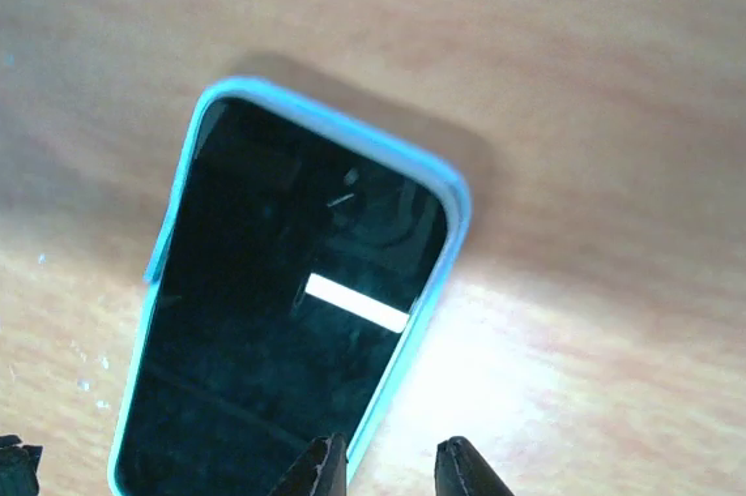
Please estimate how far the phone at 314,231 lies ahead of the gripper tips along its pointing axis. Use metres.
=> Approximately 0.057 m.
How far must the fingertips go to be at the pale blue case at 345,131 in metres?
=> Approximately 0.082 m.
how far left or right do the fingers have to go to be in line with the phone at 314,231
Use metres.
=> 0.020 m to the left.
Find how much the phone at 314,231 is above or below the end effector axis, per the wrist camera. Use metres.
=> 0.024 m up.
